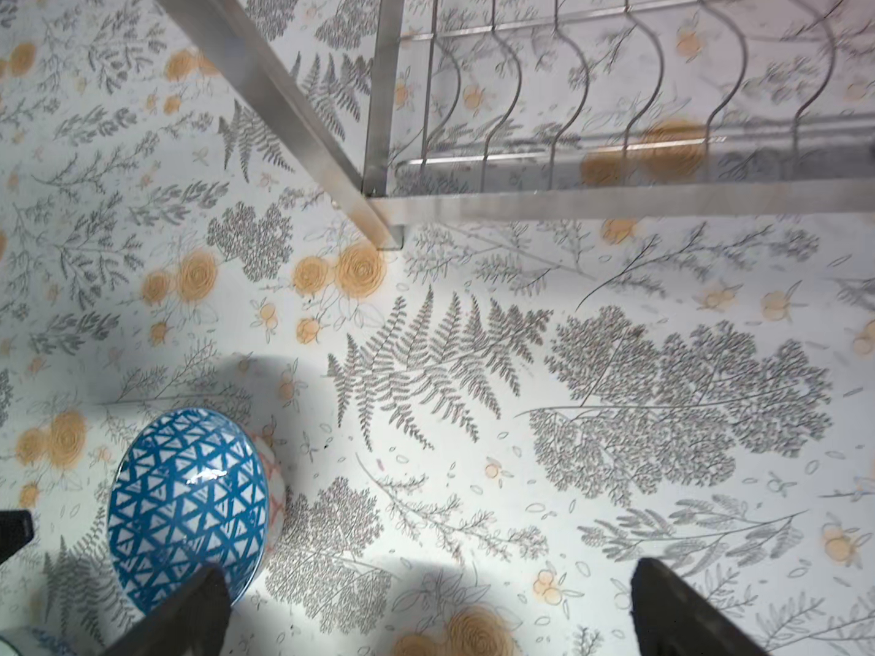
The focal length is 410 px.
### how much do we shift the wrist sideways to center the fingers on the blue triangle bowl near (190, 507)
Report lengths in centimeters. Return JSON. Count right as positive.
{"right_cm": -16.4}

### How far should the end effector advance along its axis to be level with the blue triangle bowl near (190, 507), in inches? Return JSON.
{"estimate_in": 5.7}

